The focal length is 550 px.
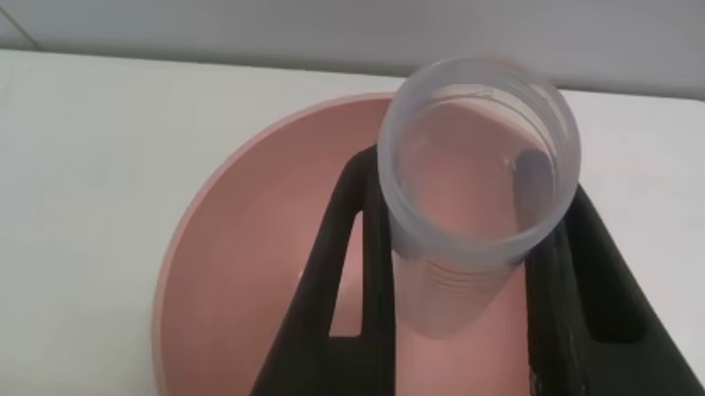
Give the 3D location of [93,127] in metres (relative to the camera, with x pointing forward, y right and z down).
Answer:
(0.290, -0.129, -0.036)

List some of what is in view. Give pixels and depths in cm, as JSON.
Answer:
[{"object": "pink bowl", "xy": [253, 287], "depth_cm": 22.1}]

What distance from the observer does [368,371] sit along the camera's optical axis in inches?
3.03

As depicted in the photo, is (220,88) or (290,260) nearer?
(290,260)

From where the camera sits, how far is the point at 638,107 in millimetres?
273

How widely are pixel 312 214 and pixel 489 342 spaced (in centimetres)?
9.2

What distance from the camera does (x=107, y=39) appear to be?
0.30 metres

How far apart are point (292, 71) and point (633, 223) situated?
189 millimetres

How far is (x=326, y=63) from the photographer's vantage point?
0.29m

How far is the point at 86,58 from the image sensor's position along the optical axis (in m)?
0.30

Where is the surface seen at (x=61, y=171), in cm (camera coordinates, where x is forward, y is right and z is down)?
(28.2, -14.1, -1.3)

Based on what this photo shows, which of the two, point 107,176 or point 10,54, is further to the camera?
point 10,54

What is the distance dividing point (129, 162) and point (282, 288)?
0.355 ft

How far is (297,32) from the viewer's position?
0.27 meters

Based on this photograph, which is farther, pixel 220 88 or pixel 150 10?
pixel 220 88

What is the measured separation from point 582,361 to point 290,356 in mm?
41

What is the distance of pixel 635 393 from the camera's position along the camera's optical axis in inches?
2.71

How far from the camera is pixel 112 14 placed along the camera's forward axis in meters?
0.28
